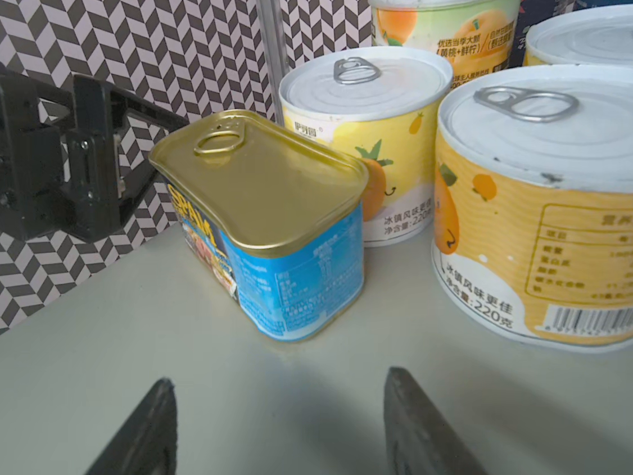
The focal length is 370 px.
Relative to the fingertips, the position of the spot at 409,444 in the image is lower.
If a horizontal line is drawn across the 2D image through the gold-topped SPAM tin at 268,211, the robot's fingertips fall below it.
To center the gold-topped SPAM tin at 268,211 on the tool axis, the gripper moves 1 millimetre to the right and 23 millimetres up.
